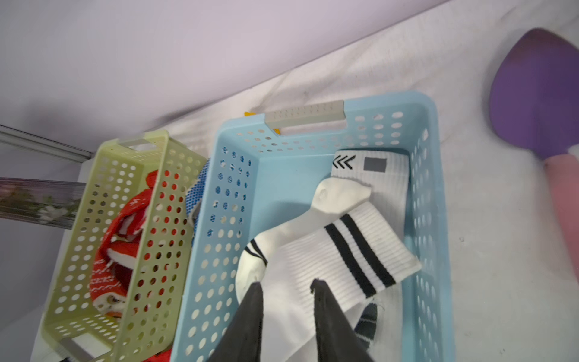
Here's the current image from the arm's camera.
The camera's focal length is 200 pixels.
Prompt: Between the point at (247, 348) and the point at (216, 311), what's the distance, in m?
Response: I'd say 0.198 m.

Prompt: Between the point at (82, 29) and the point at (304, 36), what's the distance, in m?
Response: I'd say 0.316 m.

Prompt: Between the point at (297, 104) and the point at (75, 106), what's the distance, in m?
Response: I'd say 0.492 m.

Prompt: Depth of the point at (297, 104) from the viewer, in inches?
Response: Roughly 11.9 in.

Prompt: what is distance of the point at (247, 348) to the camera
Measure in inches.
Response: About 2.5 in from the camera.

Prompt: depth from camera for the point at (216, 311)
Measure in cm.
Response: 22.8 cm, roughly.

